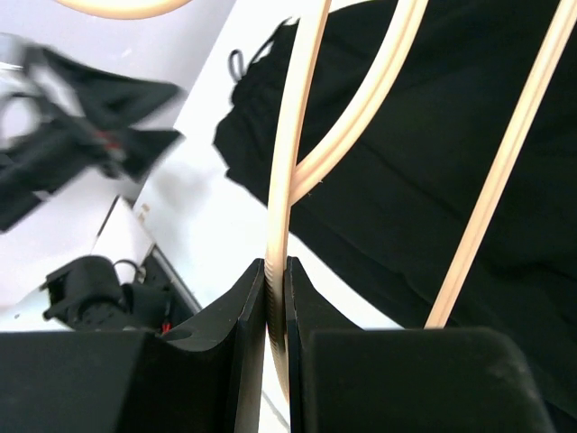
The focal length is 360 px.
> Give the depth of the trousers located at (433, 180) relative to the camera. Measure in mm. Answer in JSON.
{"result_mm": 240}
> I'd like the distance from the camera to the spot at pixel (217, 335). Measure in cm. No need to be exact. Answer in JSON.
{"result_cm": 7}
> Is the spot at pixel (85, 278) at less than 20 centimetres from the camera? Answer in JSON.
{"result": false}
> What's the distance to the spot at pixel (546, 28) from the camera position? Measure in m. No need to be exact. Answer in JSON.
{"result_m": 0.22}
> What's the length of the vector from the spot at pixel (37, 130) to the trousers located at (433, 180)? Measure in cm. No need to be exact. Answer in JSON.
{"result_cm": 34}
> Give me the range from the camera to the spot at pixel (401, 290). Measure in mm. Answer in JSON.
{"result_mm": 276}
